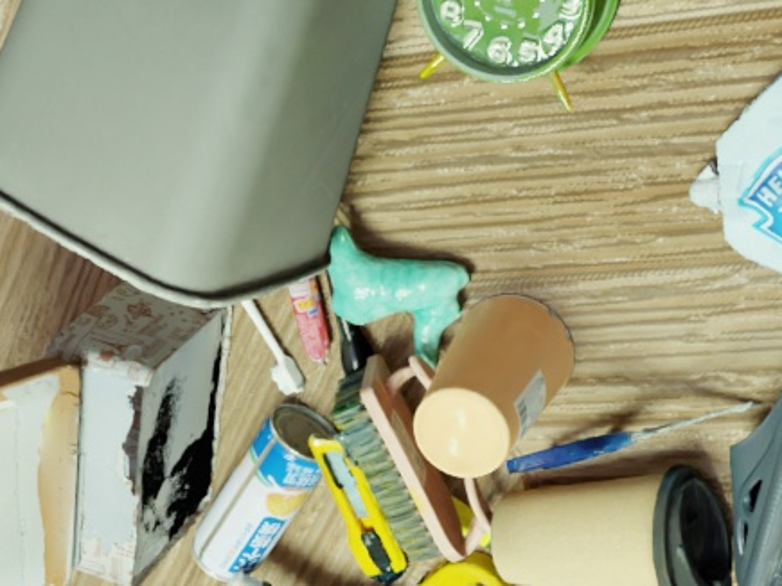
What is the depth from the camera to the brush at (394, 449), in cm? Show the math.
Edge pixels: (357, 372), (458, 559)
Physical size across the view ≈ 13.7 cm
Size in pixels = √((458 − 357)² + (559 − 372)²) = 213 px
Focal length ≈ 1650 px
Depth = focal length × physical size ÷ size in pixels = 1650 × 13.7 ÷ 213 = 106.1 cm
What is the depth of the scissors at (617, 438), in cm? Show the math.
Edge pixels: (506, 468), (760, 404)
Physical size across the view ≈ 15.9 cm
Size in pixels = √((760 − 506)² + (468 − 404)²) = 262 px
Depth = focal length × physical size ÷ size in pixels = 1650 × 15.9 ÷ 262 = 100.1 cm
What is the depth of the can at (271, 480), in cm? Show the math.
Edge pixels: (318, 412), (208, 576)
Physical size across the view ≈ 13.7 cm
Size in pixels = √((318 − 208)² + (576 − 412)²) = 197 px
Depth = focal length × physical size ÷ size in pixels = 1650 × 13.7 ÷ 197 = 114.7 cm
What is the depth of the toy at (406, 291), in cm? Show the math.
Edge pixels: (326, 272), (459, 316)
Physical size across the view ≈ 9.0 cm
Size in pixels = √((459 − 326)² + (316 − 272)²) = 140 px
Depth = focal length × physical size ÷ size in pixels = 1650 × 9.0 ÷ 140 = 106.1 cm
